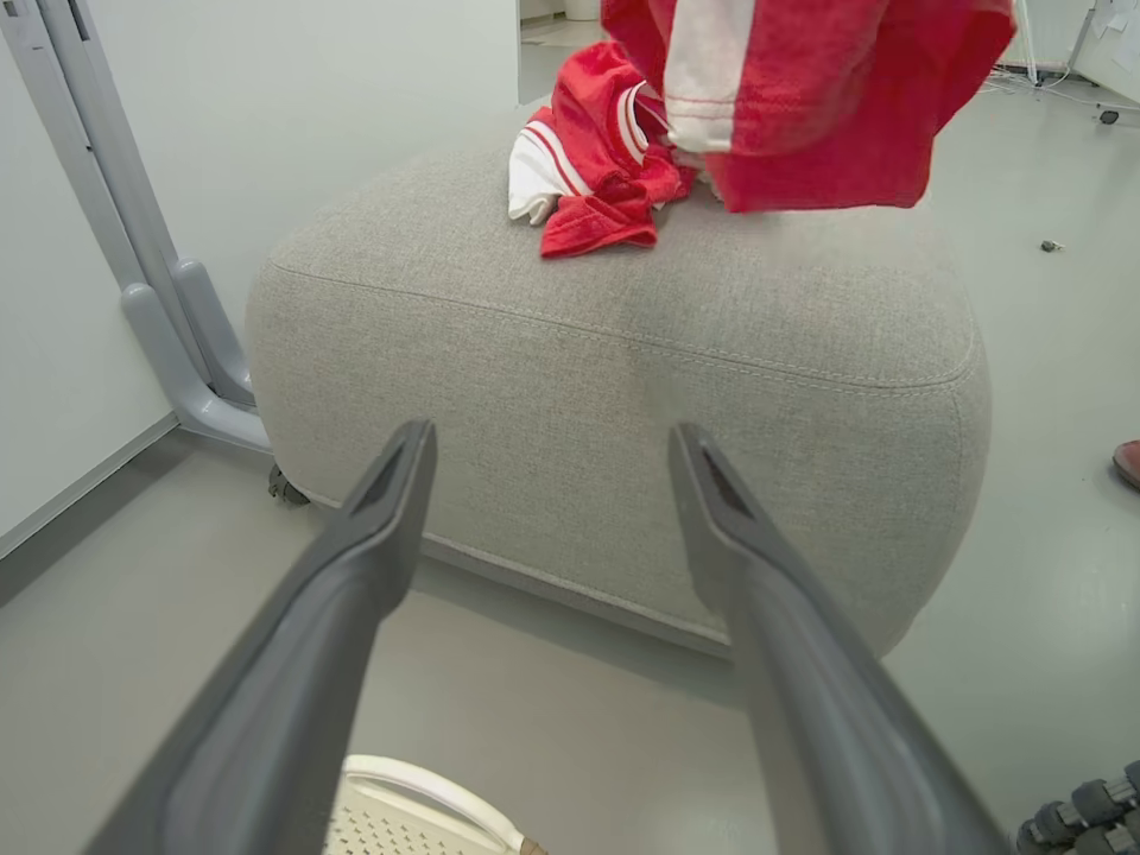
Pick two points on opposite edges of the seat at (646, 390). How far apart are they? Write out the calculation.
Physical span ≈ 51.6 cm
Endpoints: (250, 293), (984, 473)
Span in the image = √((984 − 250)² + (473 − 293)²) = 756 px
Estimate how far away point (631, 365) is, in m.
0.35
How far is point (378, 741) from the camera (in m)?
0.47
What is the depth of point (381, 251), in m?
0.42
